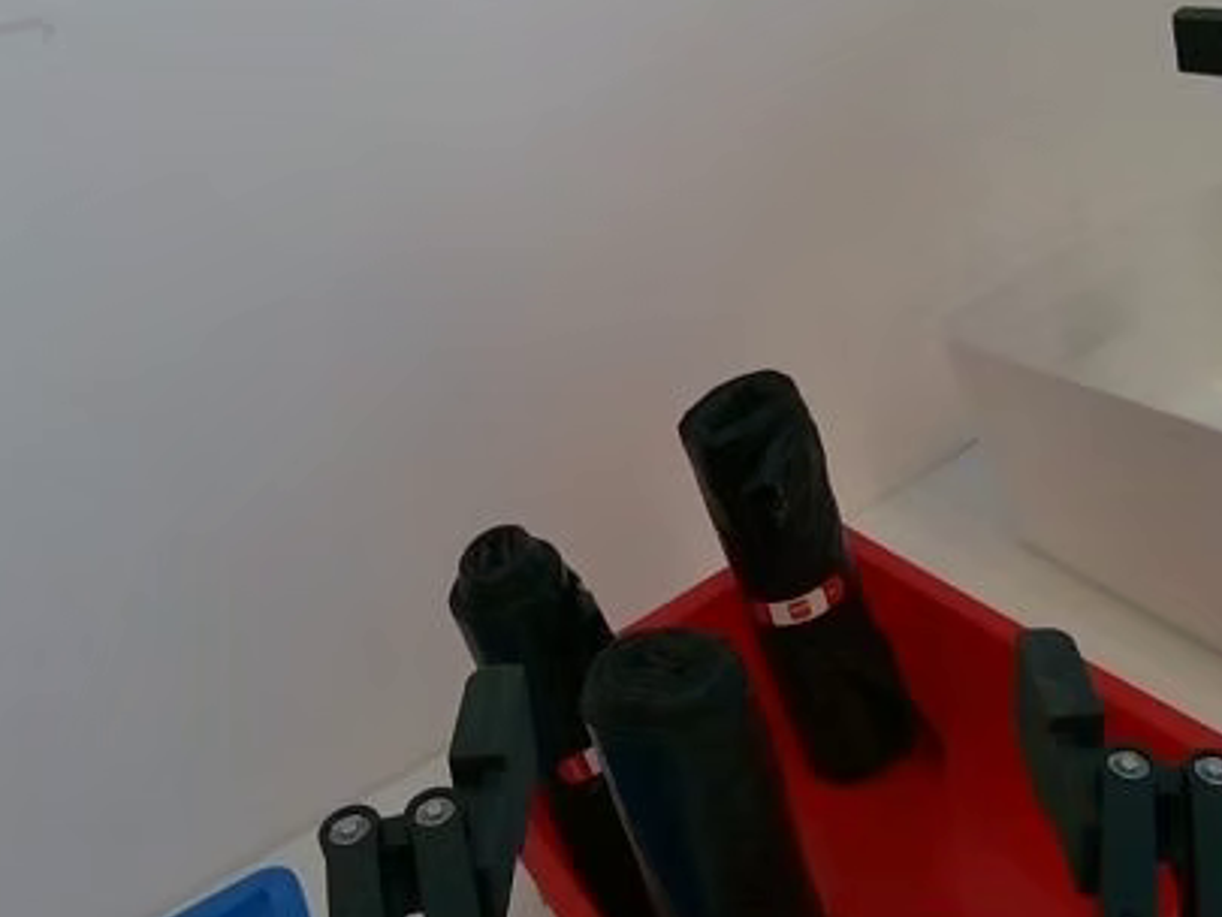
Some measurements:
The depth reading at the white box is 62.5 cm.
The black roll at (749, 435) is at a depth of 39.3 cm.
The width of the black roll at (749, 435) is 3.8 cm.
